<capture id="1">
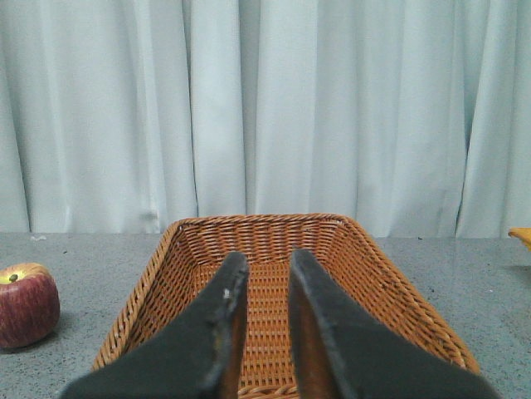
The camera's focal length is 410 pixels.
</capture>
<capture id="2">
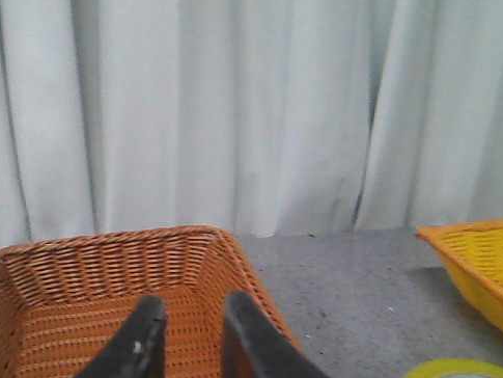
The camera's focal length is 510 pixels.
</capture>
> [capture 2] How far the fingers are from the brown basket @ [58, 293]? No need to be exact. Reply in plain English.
The gap is 0.42 m.
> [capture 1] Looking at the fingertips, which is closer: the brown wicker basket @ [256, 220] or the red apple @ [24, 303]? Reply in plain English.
I'd say the red apple.
